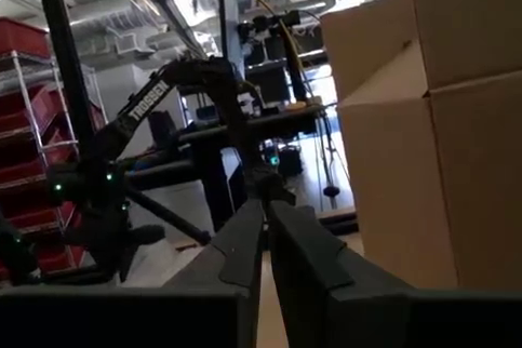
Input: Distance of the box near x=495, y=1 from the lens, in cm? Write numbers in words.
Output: Twenty centimetres.
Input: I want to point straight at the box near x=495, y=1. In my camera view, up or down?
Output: Up.
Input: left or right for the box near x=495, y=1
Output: Right.
